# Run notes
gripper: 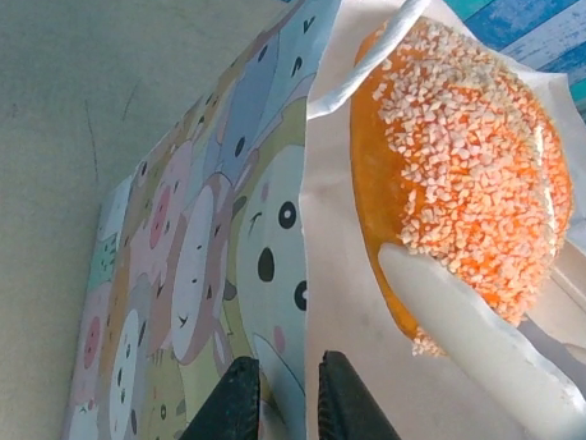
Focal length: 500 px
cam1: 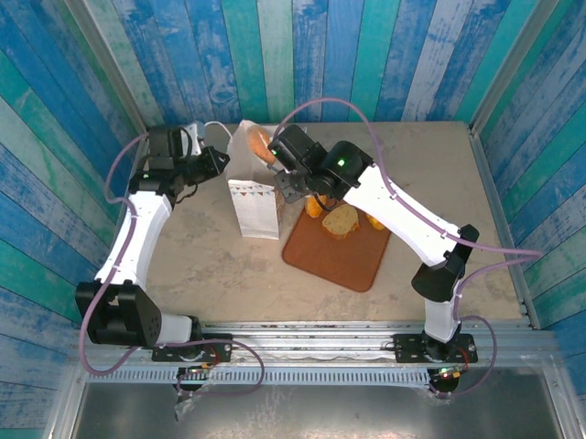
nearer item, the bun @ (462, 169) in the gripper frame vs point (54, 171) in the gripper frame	the bun @ (462, 169) in the gripper frame
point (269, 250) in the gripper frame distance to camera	0.11 metres
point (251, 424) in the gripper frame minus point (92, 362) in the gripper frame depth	-0.18 metres
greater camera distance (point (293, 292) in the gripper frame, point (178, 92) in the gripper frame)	point (178, 92) in the gripper frame
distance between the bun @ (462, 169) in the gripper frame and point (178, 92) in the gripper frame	0.32 metres
